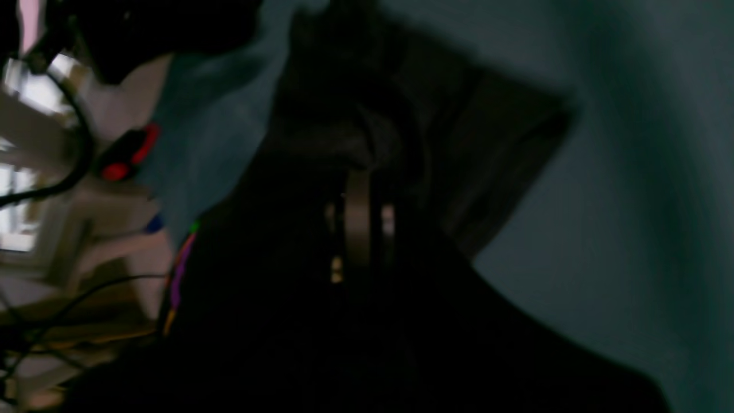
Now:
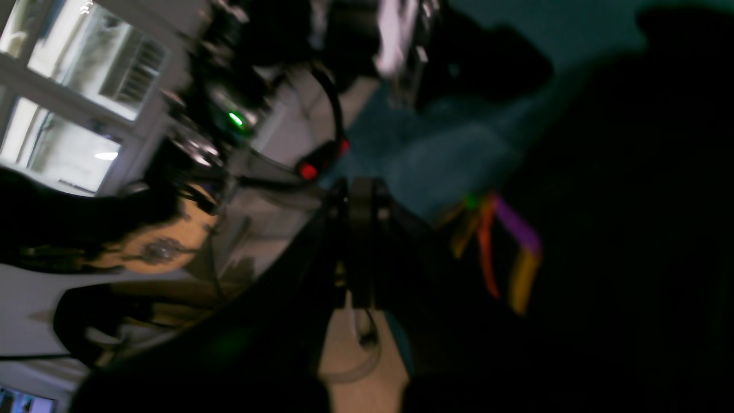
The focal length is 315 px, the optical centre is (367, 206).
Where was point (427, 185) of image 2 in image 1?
[217, 183]
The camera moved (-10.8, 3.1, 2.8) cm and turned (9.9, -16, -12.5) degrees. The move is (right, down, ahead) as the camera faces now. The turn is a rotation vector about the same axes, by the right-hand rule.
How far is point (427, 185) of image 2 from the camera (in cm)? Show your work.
Same point in image 1: (217, 183)
Lens distortion: small
With the camera's turn undone = (217, 183) rotated by (-9.9, 16, 12.5) degrees = (316, 217)
Parallax in x = 316 - 427 = -111 px
Pixels from centre = 316 - 367 = -51 px
Depth = (focal length * move right - pixels from centre * move ahead) / parallax = (315 * (-10.8) - (-51) * 2.8) / (-111) = (-3402 - (-142.8)) / (-111) = -3259.2 / (-111) = 29.4 cm
